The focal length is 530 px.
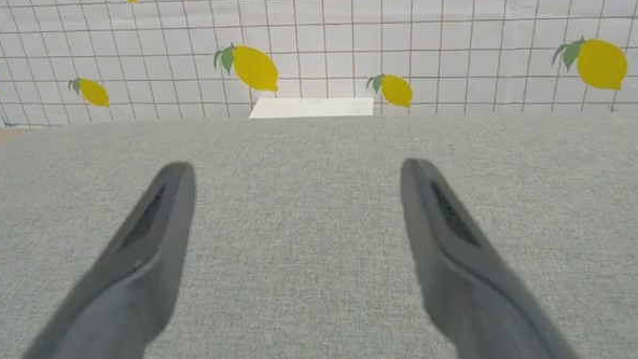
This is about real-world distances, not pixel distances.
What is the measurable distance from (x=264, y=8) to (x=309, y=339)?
2.513 ft

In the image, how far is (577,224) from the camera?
1.033ft

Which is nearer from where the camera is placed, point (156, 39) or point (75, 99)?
point (156, 39)

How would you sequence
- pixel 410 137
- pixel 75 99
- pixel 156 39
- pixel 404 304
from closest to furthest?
pixel 404 304 < pixel 410 137 < pixel 156 39 < pixel 75 99

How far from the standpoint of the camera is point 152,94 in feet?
3.412

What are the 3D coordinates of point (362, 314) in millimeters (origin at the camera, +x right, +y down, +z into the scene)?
(20, 66, 269)

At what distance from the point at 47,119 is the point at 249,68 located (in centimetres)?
47.3

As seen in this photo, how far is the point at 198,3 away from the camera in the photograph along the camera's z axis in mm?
923

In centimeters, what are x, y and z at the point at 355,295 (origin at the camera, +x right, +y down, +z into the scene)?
(1.7, 5.9, 27.9)

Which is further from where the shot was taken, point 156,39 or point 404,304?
point 156,39

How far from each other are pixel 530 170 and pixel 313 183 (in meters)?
0.145

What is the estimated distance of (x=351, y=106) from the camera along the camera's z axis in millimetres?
960

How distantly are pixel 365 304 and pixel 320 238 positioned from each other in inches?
2.24

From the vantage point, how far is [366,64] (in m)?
0.960

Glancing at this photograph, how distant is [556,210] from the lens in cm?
32.6

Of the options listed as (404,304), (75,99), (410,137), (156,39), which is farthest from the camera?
(75,99)

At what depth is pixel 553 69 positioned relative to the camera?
93.2 centimetres

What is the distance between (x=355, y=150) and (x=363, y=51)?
0.582 m

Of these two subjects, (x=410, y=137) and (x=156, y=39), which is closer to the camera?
(x=410, y=137)

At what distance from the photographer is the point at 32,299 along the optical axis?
0.294 m

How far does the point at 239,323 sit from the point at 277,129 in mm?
217

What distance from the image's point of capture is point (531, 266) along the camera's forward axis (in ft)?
0.944

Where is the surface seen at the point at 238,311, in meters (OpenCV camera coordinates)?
(-0.042, 0.067, 0.276)
